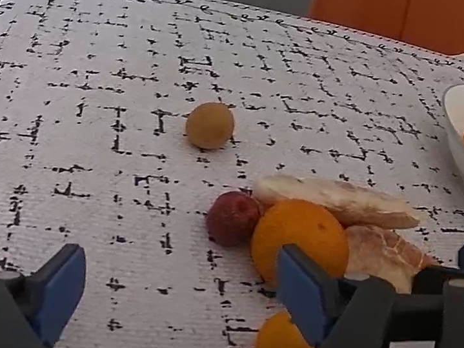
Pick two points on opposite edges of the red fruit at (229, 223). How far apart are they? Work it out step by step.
Physical span ≈ 2.6 cm
Opposite edges: (220, 245), (244, 193)
Apparent span = √((244 − 220)² + (245 − 193)²) = 57 px
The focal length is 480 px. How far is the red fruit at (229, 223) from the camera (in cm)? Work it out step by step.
Depth = focal length × physical span / apparent span = 480 × 2.6 / 57 = 21.9 cm
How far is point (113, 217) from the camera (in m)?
0.210
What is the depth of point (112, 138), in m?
0.256
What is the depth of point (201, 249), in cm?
21.1
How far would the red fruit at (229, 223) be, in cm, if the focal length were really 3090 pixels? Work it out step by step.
Depth = focal length × physical span / apparent span = 3090 × 2.6 / 57 = 140.9 cm
